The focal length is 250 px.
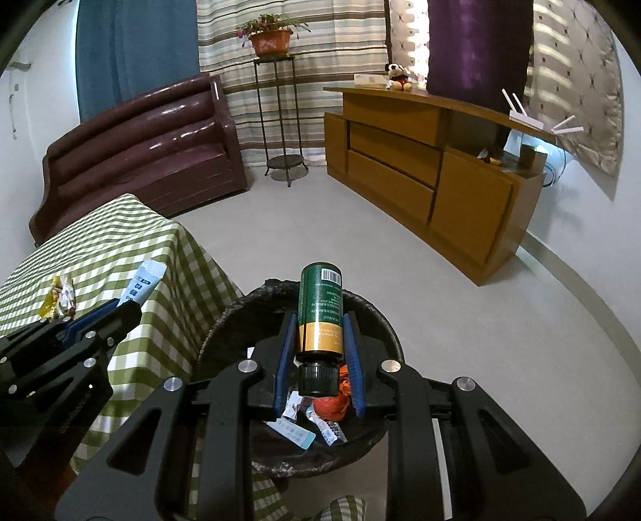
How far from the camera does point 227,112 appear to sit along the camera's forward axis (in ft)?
5.034

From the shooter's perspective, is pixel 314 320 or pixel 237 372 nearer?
pixel 237 372

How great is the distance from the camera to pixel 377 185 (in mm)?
1262

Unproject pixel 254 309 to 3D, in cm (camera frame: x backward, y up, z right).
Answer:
(-28.9, -6.1, -8.1)

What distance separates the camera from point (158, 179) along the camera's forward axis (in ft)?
4.166

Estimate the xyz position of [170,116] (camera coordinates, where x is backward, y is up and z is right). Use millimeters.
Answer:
(-1454, 1144, -1210)

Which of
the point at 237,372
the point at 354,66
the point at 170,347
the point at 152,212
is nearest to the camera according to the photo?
the point at 237,372

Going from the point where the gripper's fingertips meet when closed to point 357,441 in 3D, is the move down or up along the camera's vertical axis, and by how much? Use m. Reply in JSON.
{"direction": "down", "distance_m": 0.122}

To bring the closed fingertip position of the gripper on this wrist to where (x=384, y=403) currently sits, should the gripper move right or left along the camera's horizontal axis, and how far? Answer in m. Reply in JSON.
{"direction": "right", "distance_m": 0.018}

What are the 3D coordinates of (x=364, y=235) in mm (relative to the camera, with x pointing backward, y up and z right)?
(-1191, 118, 212)

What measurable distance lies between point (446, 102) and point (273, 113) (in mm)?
1390

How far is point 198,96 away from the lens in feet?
4.927

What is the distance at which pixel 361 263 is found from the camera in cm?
104.7

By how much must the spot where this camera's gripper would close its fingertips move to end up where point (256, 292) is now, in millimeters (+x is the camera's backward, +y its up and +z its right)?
(-161, -3, -79)

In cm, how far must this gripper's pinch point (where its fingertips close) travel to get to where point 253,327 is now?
19.4

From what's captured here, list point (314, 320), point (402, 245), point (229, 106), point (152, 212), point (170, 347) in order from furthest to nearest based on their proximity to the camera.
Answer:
point (229, 106) > point (402, 245) > point (152, 212) > point (170, 347) > point (314, 320)

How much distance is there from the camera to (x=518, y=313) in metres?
0.753

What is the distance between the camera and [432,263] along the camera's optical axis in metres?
1.010

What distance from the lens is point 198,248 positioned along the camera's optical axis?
0.322m

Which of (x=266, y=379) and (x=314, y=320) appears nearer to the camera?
(x=266, y=379)

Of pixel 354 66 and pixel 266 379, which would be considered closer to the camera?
pixel 266 379

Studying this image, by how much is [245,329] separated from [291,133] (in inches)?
69.46

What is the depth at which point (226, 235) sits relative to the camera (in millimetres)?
1278

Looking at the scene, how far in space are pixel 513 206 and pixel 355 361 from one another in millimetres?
859

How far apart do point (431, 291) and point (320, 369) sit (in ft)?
2.980

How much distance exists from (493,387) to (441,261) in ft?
1.974

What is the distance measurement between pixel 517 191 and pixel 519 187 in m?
0.014
